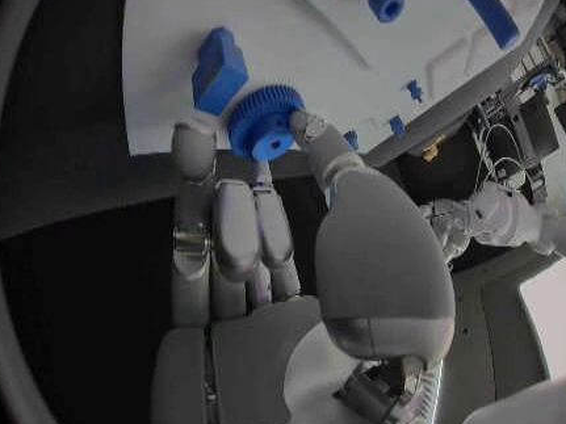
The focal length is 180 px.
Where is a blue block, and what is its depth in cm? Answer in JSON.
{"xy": [221, 70], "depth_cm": 5.1}
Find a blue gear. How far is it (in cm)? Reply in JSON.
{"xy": [263, 124], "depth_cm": 11.0}
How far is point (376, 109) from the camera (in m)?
0.193
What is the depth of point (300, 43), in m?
0.082
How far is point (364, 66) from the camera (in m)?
0.116
